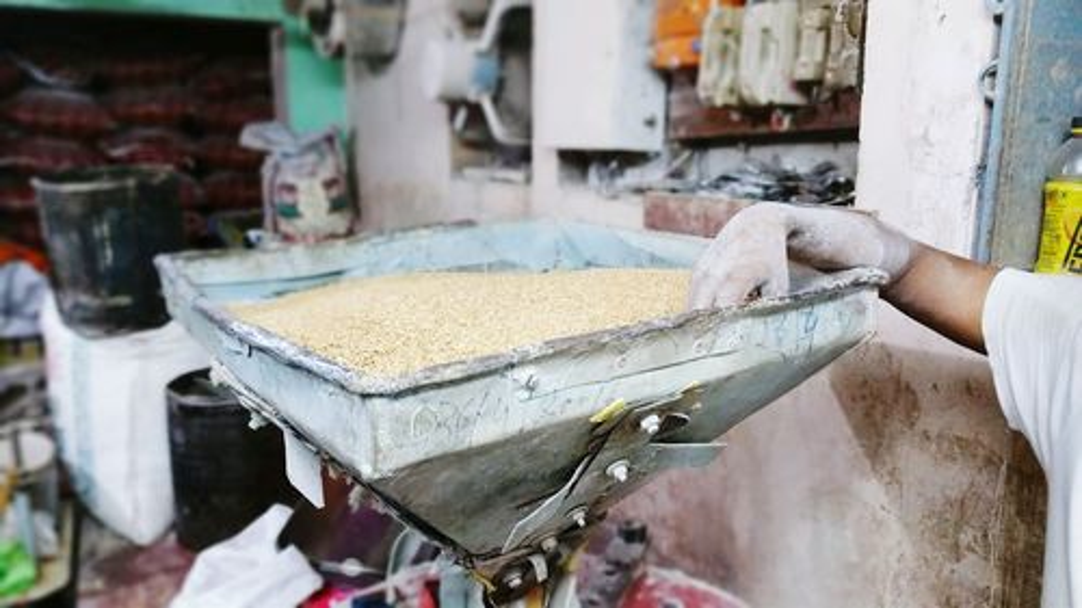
From the camera, how far is the black bucket @ [219, 464] in centimeters? Just the number.
Answer: 238
If I'm looking through this camera, how far away is the plastic bag @ [117, 418] in centimeters? Just the number.
Answer: 252
